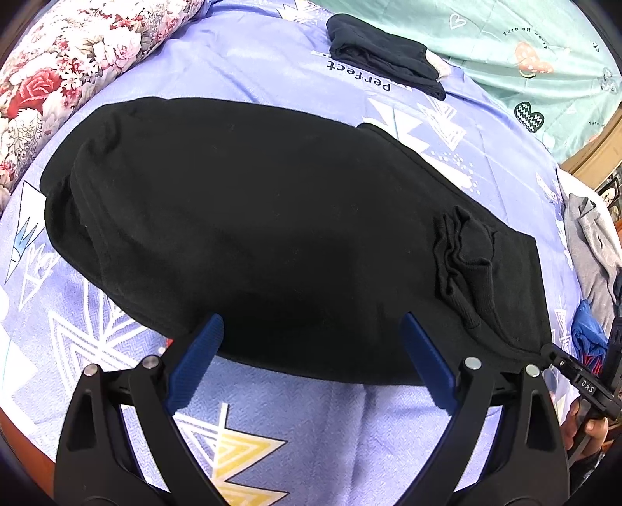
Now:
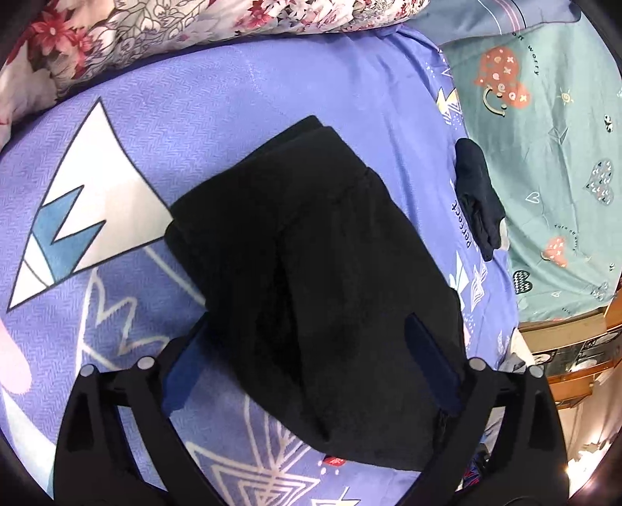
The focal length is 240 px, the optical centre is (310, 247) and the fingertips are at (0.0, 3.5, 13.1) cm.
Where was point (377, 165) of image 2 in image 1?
[202, 91]
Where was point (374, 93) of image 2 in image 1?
[189, 56]
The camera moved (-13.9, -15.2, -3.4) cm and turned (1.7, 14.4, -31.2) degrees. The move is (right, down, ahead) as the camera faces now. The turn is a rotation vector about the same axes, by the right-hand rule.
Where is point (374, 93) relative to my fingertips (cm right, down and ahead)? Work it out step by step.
Match in image 1: (189, 56)
Lens distortion: too large to triangulate
Depth by eye ≈ 24.6 cm
Right of the camera ≈ 8.0 cm
Down from the camera ≈ -19.2 cm
From the fingertips = (right, down, depth) - fingertips = (8.0, -19.2, 24.6) - (0.0, 3.5, 13.1) = (8.0, -22.7, 11.5) cm
Between the fingers? no
